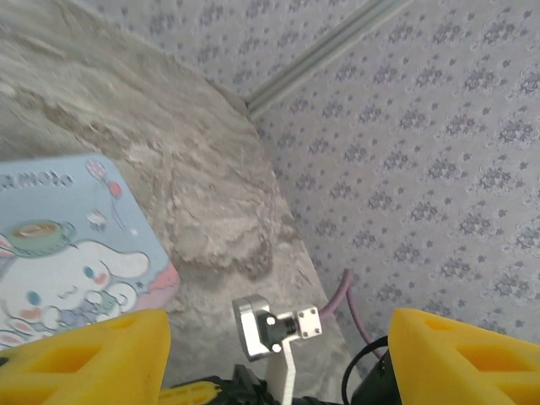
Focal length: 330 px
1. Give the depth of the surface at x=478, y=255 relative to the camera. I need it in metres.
0.545 metres
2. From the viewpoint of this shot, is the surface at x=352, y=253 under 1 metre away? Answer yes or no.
yes
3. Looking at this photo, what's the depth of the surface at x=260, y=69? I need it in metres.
0.736 metres
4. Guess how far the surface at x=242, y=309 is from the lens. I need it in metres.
0.230 metres
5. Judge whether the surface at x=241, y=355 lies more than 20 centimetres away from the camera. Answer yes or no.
yes
